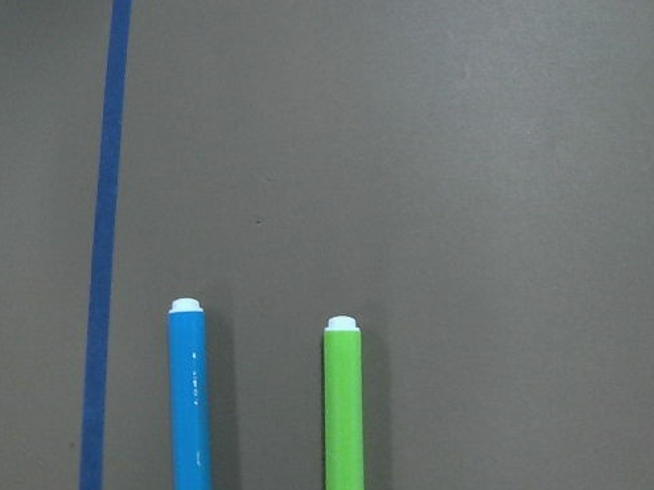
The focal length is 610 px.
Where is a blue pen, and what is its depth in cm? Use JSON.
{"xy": [186, 322], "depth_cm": 26.0}
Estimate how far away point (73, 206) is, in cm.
29.2
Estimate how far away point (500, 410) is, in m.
0.25
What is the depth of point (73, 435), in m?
0.27
